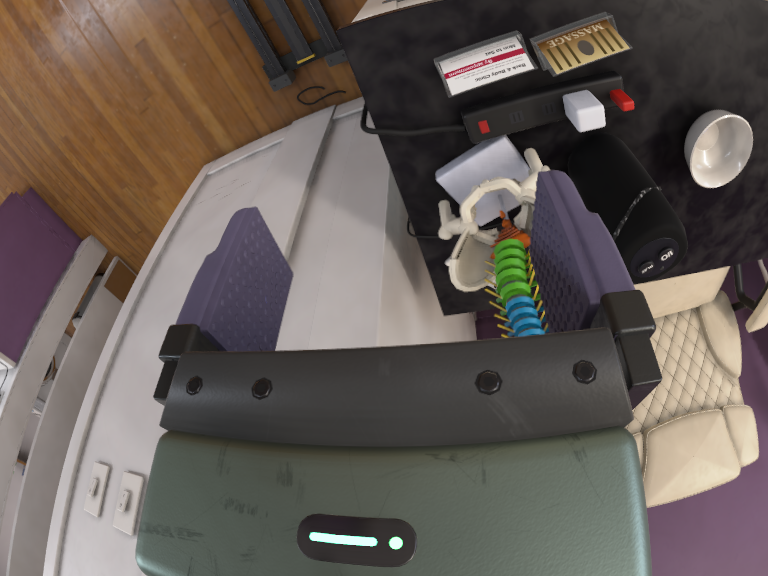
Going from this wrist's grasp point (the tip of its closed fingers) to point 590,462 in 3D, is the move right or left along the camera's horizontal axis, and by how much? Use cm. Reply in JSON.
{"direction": "right", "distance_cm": 2.7}

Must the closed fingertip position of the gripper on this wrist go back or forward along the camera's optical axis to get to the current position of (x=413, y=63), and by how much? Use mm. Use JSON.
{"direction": "forward", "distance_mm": 222}

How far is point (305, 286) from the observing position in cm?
64.3

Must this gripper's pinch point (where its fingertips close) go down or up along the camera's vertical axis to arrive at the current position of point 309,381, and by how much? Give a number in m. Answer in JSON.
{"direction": "down", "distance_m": 0.039}

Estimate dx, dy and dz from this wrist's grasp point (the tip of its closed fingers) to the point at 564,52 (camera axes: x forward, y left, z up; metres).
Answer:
(0.167, -0.180, 0.221)

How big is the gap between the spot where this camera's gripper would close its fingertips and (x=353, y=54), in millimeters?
318

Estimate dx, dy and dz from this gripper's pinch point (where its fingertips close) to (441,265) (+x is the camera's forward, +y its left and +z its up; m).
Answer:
(0.479, -0.090, 0.016)

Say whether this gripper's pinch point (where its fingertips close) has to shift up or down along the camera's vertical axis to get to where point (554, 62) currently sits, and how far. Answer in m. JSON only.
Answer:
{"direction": "up", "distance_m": 0.208}

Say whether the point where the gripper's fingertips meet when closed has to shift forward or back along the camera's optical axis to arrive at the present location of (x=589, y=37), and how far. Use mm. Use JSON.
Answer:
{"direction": "forward", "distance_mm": 152}

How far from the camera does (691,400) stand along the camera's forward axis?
94.3 cm

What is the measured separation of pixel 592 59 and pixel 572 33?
0.04 metres

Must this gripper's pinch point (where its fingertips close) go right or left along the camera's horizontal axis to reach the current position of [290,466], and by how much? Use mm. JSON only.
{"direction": "left", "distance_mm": 22}

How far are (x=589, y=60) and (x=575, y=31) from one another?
4.4cm

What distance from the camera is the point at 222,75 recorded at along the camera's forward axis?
3.364ft

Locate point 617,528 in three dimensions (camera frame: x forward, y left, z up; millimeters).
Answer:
(40, -35, -36)

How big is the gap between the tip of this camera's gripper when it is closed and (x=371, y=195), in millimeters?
631

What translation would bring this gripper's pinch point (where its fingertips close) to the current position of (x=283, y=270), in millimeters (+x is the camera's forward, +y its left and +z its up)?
(11, 45, -15)

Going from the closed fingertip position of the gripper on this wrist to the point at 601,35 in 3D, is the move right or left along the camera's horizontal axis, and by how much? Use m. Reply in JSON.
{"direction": "right", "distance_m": 0.220}

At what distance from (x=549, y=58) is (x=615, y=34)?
8.3 centimetres

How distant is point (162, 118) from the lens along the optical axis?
1136 millimetres
